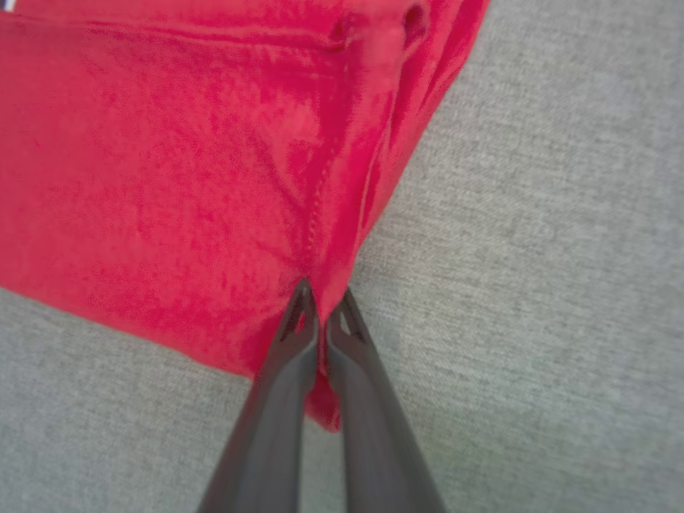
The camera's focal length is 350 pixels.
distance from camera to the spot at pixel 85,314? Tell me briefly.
The spot at pixel 85,314 sits about 4.1 in away.
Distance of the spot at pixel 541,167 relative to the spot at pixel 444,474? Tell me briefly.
Approximately 3.5 in.
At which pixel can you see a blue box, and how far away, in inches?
This photo doesn't show any blue box.
